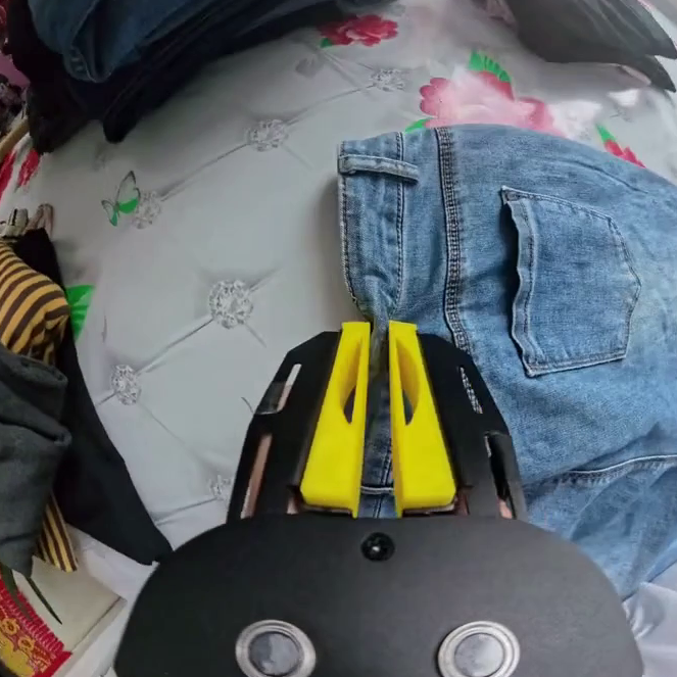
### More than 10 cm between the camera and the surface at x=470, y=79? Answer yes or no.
yes

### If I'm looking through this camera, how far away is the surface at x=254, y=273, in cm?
19.1 cm

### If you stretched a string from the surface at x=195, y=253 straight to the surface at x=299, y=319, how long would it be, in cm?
9.5 cm

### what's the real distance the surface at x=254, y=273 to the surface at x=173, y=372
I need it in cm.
9.6 cm

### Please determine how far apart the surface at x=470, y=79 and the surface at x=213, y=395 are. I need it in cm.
34.4 cm

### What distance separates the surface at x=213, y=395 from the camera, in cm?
19.4 cm

